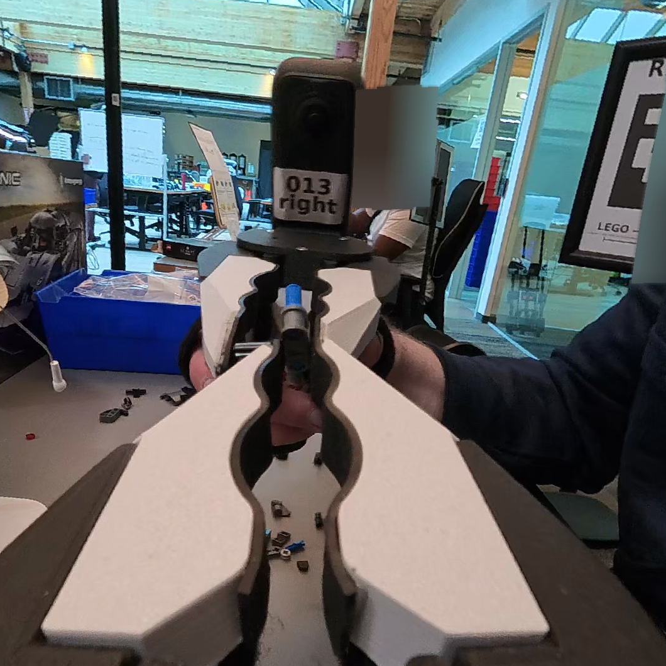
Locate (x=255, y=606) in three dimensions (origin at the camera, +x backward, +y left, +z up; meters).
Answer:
(-0.068, 0.011, -0.040)

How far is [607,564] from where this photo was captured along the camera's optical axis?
0.553m

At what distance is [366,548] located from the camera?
0.071m

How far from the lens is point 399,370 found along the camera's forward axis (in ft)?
1.107

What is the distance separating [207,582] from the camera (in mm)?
64

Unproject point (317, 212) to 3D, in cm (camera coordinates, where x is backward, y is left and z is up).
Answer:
(-29.5, 1.1, 6.5)

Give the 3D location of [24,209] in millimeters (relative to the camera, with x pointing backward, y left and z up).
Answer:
(-626, 386, 149)

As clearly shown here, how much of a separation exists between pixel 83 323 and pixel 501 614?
67.2 centimetres

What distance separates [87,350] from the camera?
65.3cm

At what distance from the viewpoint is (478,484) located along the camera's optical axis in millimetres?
85

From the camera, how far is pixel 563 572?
0.069 m

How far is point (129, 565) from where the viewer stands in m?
0.066

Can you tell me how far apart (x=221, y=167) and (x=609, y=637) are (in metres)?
2.557

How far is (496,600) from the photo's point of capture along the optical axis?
0.064 meters
